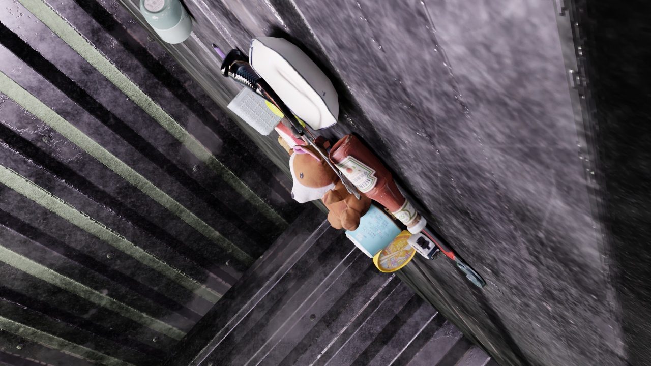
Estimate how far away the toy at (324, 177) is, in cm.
93.2
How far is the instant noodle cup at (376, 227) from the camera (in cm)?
98.3
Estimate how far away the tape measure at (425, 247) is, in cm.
103.4
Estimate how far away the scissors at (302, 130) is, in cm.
77.0
